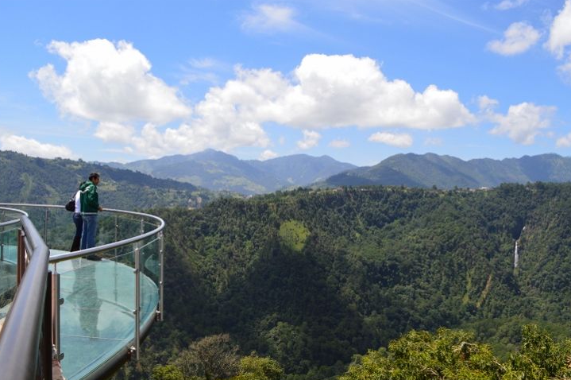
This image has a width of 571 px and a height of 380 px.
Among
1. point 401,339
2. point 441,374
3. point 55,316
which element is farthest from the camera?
point 401,339

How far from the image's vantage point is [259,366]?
41.2 metres

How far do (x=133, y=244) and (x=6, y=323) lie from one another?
151 inches

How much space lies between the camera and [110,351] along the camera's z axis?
4202 millimetres

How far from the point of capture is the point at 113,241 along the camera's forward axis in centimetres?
842

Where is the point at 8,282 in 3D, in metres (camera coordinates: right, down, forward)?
(-3.04, 1.01, 4.74)

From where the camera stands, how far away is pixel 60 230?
30.9 ft

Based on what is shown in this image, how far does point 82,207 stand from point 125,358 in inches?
178

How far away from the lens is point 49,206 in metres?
9.46

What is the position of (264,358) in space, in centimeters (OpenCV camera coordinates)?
(-225, 1772, 4536)

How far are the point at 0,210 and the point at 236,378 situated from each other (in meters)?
29.2

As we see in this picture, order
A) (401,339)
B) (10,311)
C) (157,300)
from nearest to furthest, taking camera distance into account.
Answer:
(10,311)
(157,300)
(401,339)

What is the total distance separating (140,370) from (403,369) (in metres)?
70.8

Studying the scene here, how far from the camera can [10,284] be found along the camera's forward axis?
468 centimetres

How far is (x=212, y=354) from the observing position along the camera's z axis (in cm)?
4533

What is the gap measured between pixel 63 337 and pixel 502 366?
50.4 ft

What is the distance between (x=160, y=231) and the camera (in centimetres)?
641

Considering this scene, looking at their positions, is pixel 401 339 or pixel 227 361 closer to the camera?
pixel 401 339

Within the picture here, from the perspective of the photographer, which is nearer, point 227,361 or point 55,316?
point 55,316

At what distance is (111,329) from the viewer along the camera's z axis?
4243 mm

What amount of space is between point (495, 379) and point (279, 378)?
115 feet

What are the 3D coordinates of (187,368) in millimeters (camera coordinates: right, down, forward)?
(-10884, 19871, 48131)

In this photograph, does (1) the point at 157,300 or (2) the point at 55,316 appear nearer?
(2) the point at 55,316
